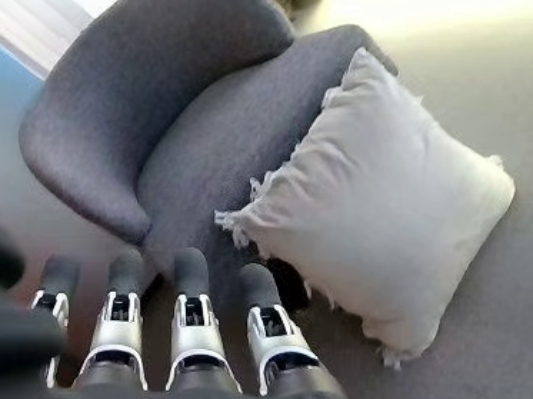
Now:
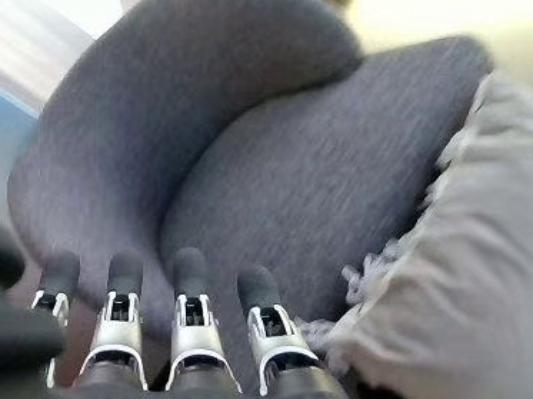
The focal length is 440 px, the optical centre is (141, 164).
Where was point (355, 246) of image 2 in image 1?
[260, 164]
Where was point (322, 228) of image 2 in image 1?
[241, 154]
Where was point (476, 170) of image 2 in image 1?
[333, 112]
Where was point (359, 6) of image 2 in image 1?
[329, 2]
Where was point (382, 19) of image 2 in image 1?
[342, 15]
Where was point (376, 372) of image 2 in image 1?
[259, 238]
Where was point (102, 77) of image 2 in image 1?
[98, 50]
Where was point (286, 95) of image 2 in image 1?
[240, 68]
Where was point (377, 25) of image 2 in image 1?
[338, 20]
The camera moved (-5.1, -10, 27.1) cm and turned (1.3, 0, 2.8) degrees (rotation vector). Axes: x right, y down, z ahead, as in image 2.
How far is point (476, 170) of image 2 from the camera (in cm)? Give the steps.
Match in image 1: (333, 112)
Lens distortion: too large to triangulate
Estimated depth ≈ 53.4 cm
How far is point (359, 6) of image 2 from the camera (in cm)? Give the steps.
Match in image 1: (329, 2)
Lens distortion: too large to triangulate
Estimated depth ≈ 178.7 cm
